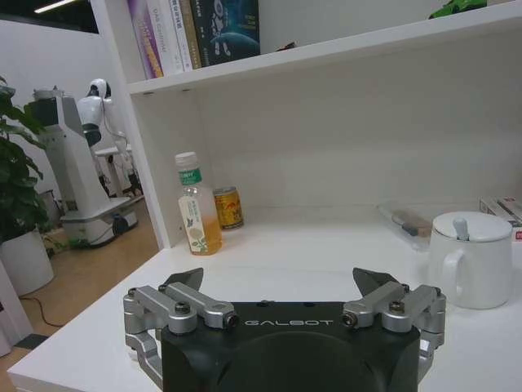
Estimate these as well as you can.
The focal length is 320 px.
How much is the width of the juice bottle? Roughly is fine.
roughly 7cm

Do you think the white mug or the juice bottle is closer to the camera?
the white mug

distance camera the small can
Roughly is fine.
roughly 72cm

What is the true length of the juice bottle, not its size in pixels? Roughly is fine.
roughly 20cm

